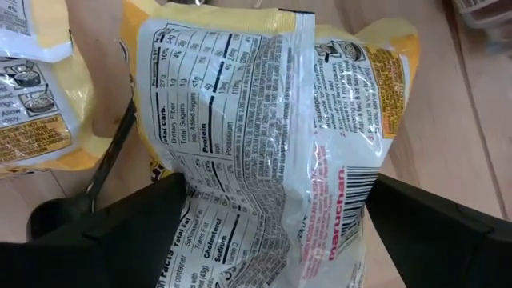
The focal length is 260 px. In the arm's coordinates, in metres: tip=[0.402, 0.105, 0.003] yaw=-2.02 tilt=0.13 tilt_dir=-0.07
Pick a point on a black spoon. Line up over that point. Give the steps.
Black spoon: pixel (59, 211)
Going straight down, the gripper lands at: (279, 187)
Gap right in the image ~ -0.096 m
Gap up in the image ~ -0.013 m
Image right, in the arm's axes = (cos(yaw), sin(yaw)) = (cos(-2.02), sin(-2.02)) = (-0.434, -0.901)
Image up, in the arm's axes = (-sin(yaw), cos(yaw)) = (0.901, -0.434)
Move = gap right * image right + gap up * image up = -0.096 * (-0.434, -0.901) + (-0.013) * (0.901, -0.434) = (0.030, 0.092) m
Goal = tip + move = (0.402, 0.105) + (0.030, 0.092) = (0.432, 0.197) m
Length of the move = sqrt(0.030**2 + 0.092**2) = 0.097 m
Lined up before moving (within 0.02 m)? 0.097 >= 0.02, so no
